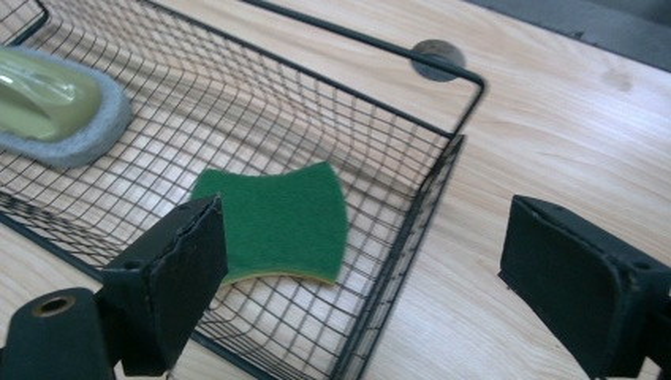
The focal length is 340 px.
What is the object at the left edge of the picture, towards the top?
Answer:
It is a scrubber-like item with a glossy pale green top and a fuzzy grey-blue base.
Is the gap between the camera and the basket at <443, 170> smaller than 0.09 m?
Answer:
nope
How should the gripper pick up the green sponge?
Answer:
Close the jaws gently on its narrower middle, keeping them clear of the wire mesh.
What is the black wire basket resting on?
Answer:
The black wire basket is on a pale wooden surface.
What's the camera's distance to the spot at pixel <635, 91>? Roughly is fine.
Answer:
0.29 m, roughly.
